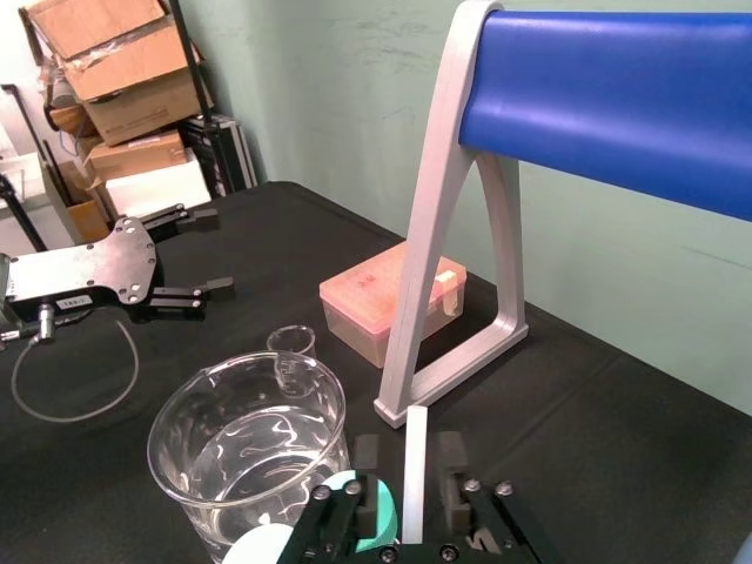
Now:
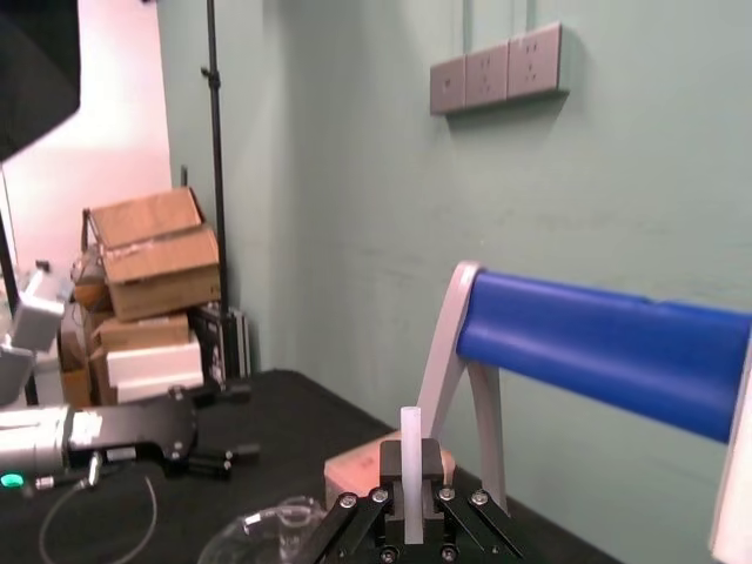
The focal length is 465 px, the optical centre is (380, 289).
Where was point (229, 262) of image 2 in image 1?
[209, 61]
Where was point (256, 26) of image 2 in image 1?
out of view
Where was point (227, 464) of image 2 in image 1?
[196, 303]
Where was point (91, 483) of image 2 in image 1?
[44, 337]
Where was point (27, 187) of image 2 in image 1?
out of view
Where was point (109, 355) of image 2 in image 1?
[108, 183]
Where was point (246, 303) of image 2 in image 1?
[238, 110]
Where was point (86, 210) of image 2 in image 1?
[22, 10]
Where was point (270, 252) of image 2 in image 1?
[251, 42]
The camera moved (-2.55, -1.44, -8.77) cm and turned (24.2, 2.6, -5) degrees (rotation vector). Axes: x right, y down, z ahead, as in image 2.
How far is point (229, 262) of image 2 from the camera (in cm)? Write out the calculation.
In image 1: (209, 61)
Lens distortion: small
Without the rotation = (209, 61) rotated by (-24.2, -2.6, 5) degrees = (215, 258)
Parallax in x = 215 - 229 = -14 px
Pixels from centre = 215 - 380 = -165 px
Depth = (focal length × move right - pixels from centre × move ahead) / parallax = (465 × (-2.55) - (-165) × (-8.77)) / (-14) = (-1185.75 - 1447.05) / (-14) = -2632.8 / (-14) = 188.1 cm
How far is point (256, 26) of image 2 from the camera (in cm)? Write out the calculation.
In image 1: out of view, so can't triangulate
Depth ≈ 141.8 cm
